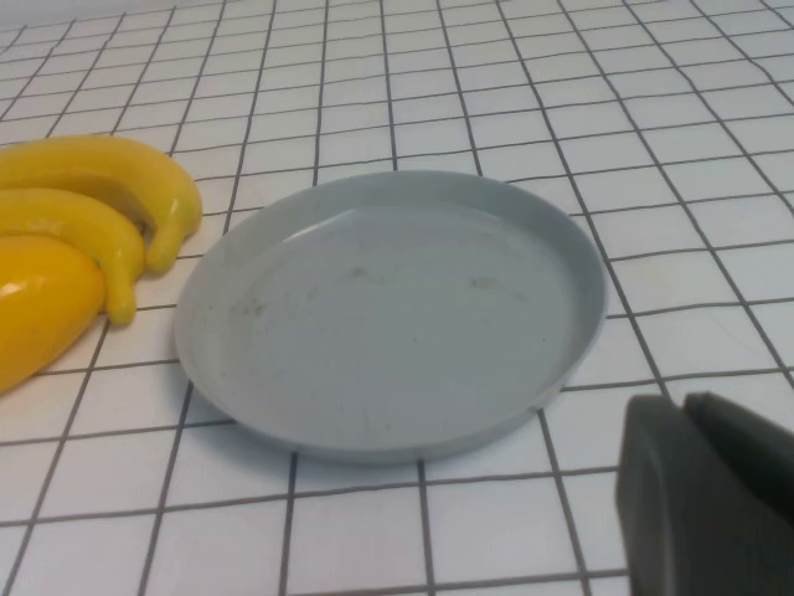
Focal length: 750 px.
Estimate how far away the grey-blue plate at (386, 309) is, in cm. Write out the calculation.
True size ≈ 18.8 cm
Edge pixels: (175, 317), (603, 317)
Apparent size = 603 − 175 = 428 px
Distance from the camera = focal length × true size / apparent size = 750 × 18.8 / 428 = 32.9 cm
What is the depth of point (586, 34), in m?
0.569
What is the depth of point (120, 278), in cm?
37.0
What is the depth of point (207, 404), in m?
0.323
